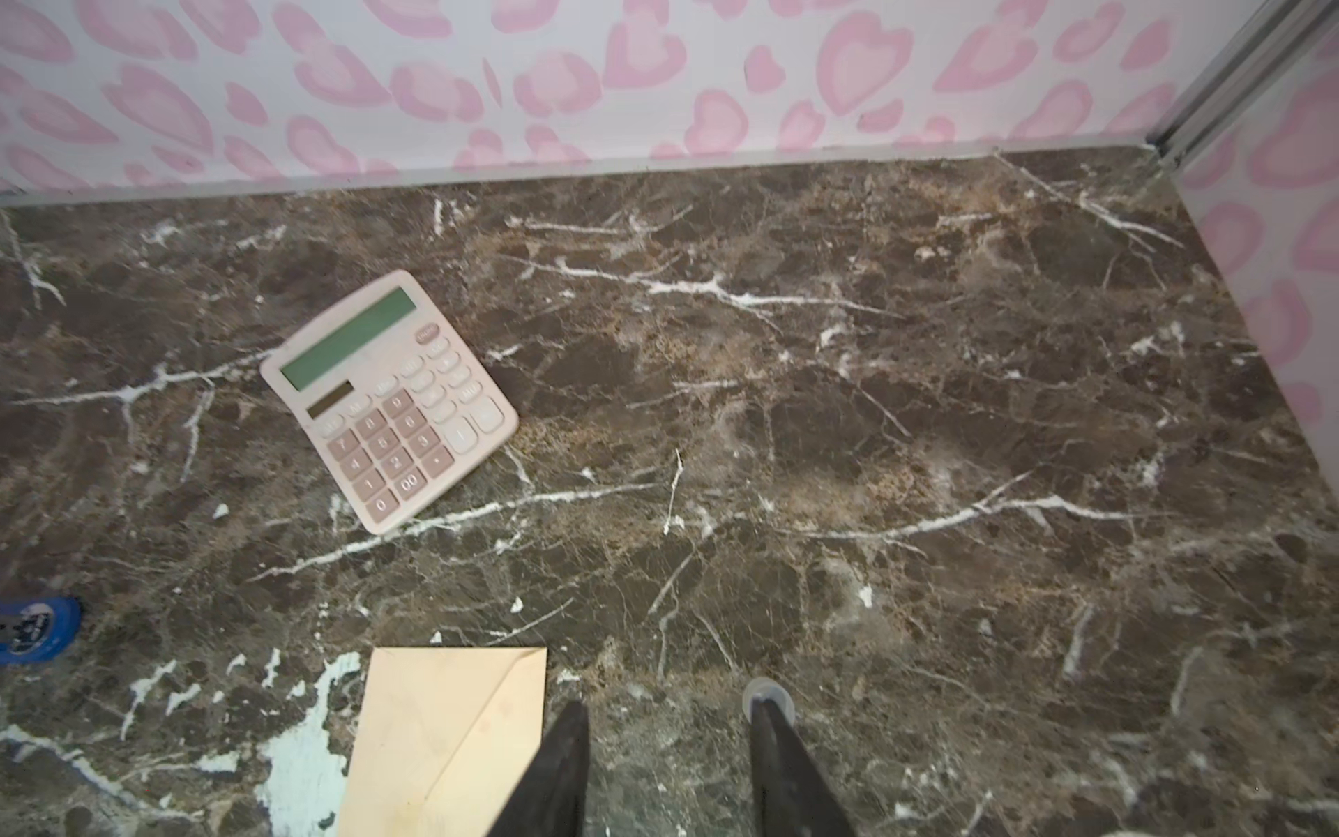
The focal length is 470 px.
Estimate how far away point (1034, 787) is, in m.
0.25
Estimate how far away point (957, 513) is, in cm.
30.0
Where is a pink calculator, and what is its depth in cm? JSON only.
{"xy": [388, 390], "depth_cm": 33.2}
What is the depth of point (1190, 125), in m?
0.40
